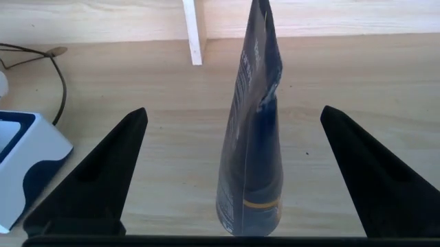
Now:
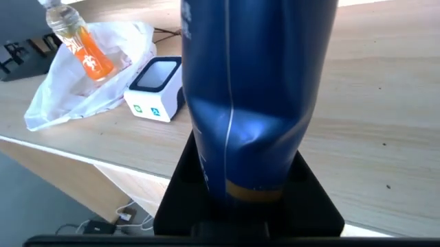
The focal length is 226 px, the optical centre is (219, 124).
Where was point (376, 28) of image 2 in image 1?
[291, 67]
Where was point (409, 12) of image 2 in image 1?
[317, 51]
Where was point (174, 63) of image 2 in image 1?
[18, 124]
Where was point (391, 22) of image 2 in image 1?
[303, 61]
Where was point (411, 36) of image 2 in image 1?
[325, 80]
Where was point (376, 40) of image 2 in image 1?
[293, 82]
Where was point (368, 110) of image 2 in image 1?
[302, 185]
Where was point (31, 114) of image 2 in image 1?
out of view
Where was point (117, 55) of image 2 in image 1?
out of view
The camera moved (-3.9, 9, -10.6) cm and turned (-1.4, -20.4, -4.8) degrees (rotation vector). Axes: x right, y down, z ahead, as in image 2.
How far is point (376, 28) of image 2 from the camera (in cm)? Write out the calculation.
Same point in image 1: (291, 67)
Lens distortion: small
Corrected for the turn = (291, 67) rotated by (1.4, 20.4, 4.8) degrees = (403, 60)
Shift in y = 60 - 28 = 32 px
Pixels from centre = 60 - 124 = -64 px
Depth = (focal length * move down - pixels from centre * move ahead) / shift = (226 * 9 - (-64) * (-10.6)) / 32 = (2034 - 678.4) / 32 = 1355.6 / 32 = 42.4 cm
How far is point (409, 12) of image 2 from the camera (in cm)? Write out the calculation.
Same point in image 1: (317, 51)
Lens distortion: small
Corrected for the turn = (317, 51) rotated by (1.4, 20.4, 4.8) degrees = (446, 38)
Shift in x = 446 - 409 = 37 px
Pixels from centre = 446 - 219 = 227 px
Depth = (focal length * move right - pixels from centre * move ahead) / shift = (226 * (-3.9) - 227 * (-10.6)) / 37 = (-881.4 - (-2406.2)) / 37 = 1524.8 / 37 = 41.2 cm
